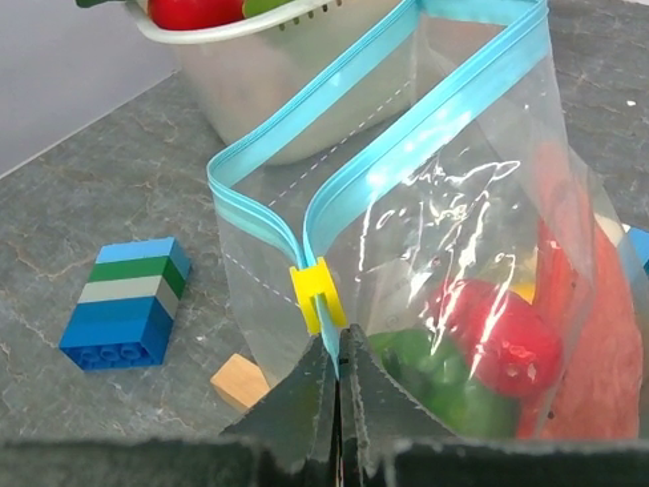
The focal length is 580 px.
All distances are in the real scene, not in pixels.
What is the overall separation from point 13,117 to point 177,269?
0.392 m

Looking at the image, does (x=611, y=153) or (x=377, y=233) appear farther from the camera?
(x=611, y=153)

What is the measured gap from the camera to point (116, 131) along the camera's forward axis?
0.648 m

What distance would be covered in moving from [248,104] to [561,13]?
35.9cm

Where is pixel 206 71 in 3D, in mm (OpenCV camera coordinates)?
(-89, -131, 447)

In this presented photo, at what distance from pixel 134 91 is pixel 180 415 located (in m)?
0.515

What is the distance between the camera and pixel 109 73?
737 mm

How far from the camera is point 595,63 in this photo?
0.527 m

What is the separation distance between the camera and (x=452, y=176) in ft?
0.533

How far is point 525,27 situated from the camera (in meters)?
0.168

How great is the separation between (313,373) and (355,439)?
0.097ft

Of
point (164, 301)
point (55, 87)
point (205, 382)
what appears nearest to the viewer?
point (205, 382)

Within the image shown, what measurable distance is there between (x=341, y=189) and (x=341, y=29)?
0.321 metres

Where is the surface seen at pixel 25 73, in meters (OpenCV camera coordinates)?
(-0.343, -0.195, 0.681)

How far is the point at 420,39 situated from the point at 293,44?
0.655 ft

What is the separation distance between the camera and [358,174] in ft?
0.503

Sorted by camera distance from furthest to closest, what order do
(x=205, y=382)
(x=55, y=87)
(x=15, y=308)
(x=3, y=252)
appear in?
(x=55, y=87), (x=3, y=252), (x=15, y=308), (x=205, y=382)

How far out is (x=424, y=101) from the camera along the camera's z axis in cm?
15.6

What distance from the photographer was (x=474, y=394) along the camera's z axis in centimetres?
15.5

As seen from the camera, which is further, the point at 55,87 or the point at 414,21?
the point at 55,87

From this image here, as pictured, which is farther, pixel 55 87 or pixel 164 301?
pixel 55 87

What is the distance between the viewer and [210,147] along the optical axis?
582 mm

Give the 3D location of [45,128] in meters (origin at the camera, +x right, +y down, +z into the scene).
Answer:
(-0.340, -0.140, 0.722)
